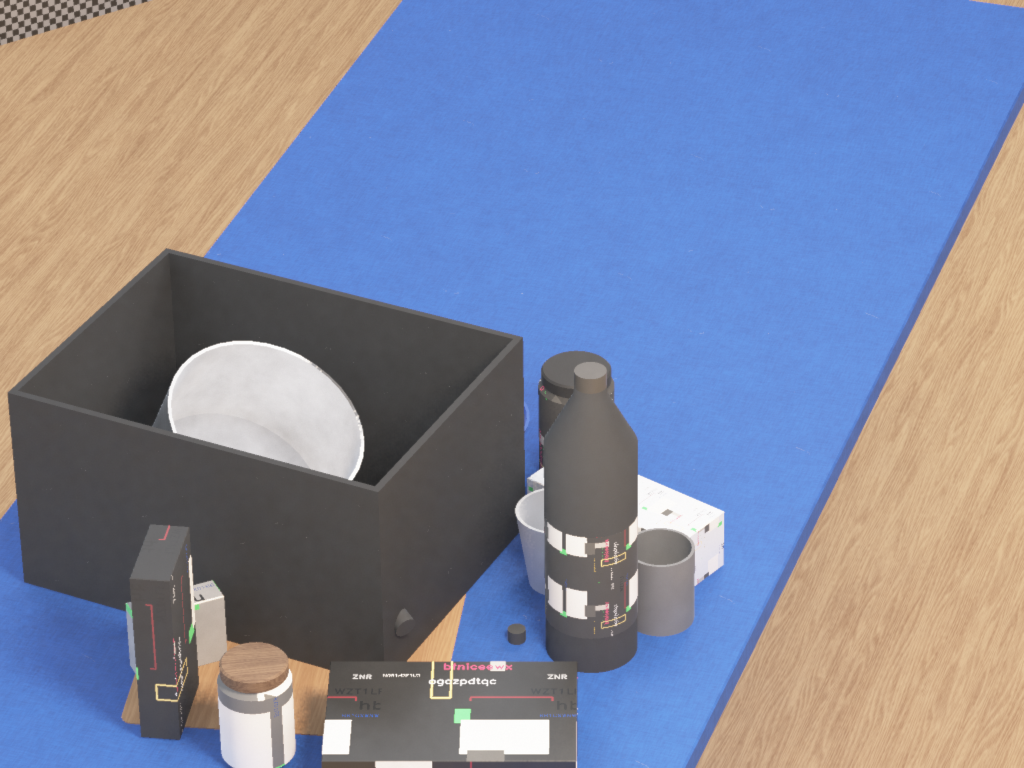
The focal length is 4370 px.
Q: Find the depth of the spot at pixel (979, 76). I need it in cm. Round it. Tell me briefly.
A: Looks like 514 cm.
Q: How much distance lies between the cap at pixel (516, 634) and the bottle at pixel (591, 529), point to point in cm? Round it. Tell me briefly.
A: Somewhere around 17 cm.
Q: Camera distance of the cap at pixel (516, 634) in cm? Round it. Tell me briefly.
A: 417 cm.
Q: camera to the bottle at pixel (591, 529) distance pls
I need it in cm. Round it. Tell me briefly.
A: 405 cm or so.
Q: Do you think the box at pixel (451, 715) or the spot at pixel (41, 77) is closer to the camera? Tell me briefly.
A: Going with the box at pixel (451, 715).
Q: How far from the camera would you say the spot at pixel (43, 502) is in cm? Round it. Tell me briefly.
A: The depth is 421 cm.
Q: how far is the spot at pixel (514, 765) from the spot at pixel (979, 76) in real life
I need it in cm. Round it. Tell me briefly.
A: My estimate is 151 cm.
